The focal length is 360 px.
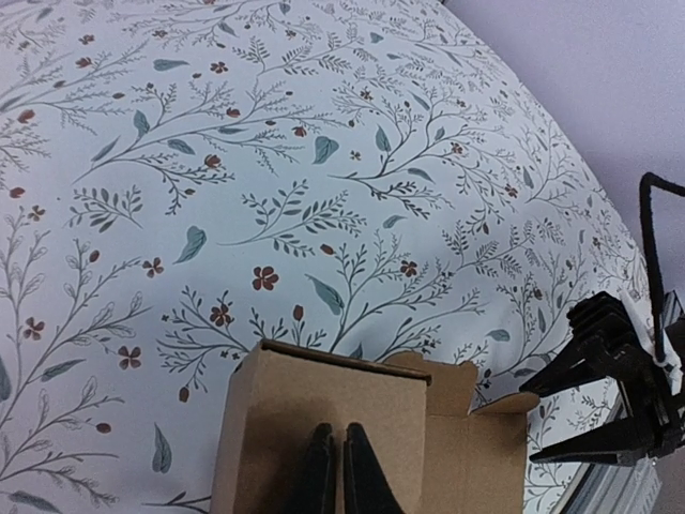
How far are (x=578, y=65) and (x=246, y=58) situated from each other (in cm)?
54.3

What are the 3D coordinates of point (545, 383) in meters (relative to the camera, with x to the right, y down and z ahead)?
(0.153, 0.098, 0.229)

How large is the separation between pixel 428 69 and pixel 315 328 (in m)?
0.360

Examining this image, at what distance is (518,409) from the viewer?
0.747 feet

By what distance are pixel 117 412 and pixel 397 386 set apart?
0.487 feet

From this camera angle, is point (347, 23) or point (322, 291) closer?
point (322, 291)

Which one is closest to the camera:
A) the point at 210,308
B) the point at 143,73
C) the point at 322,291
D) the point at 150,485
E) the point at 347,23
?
the point at 150,485

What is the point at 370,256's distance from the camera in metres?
0.254

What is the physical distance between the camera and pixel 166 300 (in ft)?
0.627

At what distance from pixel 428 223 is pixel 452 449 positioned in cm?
17.3

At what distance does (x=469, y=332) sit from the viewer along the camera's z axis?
257 mm

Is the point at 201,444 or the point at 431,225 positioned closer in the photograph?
the point at 201,444

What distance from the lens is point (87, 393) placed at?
0.152m

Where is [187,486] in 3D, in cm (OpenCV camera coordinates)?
(-7.9, 12.2, 15.2)

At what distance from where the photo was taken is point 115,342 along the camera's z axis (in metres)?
0.170

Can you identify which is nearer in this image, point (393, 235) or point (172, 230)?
point (172, 230)

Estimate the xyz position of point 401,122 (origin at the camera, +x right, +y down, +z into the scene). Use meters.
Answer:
(0.061, -0.125, 0.336)

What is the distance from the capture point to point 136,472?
0.475 ft

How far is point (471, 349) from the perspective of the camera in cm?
25.1

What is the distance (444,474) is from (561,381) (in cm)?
11.5

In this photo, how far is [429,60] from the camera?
0.422 metres

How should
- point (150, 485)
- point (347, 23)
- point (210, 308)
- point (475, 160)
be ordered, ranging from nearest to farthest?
point (150, 485), point (210, 308), point (475, 160), point (347, 23)

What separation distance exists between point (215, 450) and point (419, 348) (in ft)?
0.472
